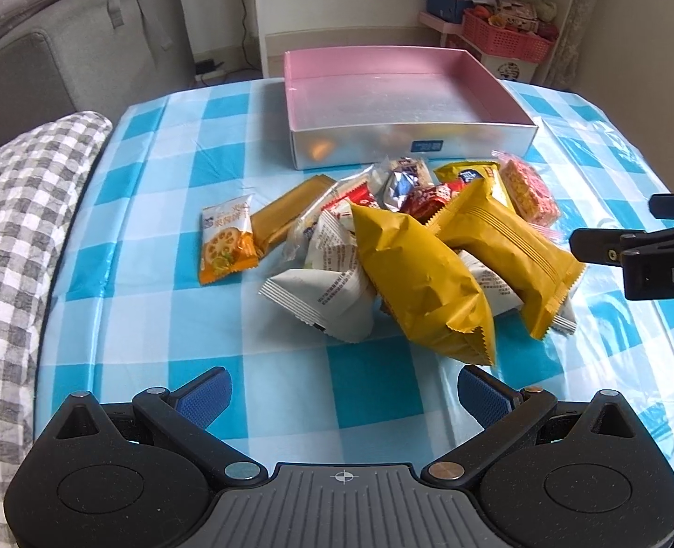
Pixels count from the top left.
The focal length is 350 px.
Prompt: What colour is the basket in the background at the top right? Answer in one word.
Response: Pink

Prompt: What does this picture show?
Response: A robot gripper is over a table with a checked plastic cover, where a pile of packaged snacks lies in front of an open rectangular container.

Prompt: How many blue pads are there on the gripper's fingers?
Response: There are two blue pads.

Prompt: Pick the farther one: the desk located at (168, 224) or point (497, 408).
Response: the desk located at (168, 224)

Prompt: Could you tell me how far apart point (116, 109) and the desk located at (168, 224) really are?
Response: 353 mm

